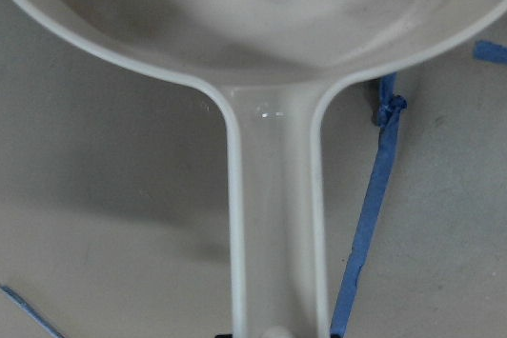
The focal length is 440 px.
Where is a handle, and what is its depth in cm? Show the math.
Location: (279, 285)
Endpoints: (231, 259), (324, 258)
Size in pixels = sqrt((324 - 231)^2 + (259 - 258)^2) = 93 px
True size: about 3.1 cm
Distance = focal length * true size / size in pixels = 440 * 3.1 / 93 = 14.7 cm
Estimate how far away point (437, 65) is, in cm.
22.5
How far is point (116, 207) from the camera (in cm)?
24.1
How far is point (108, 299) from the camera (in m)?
0.256
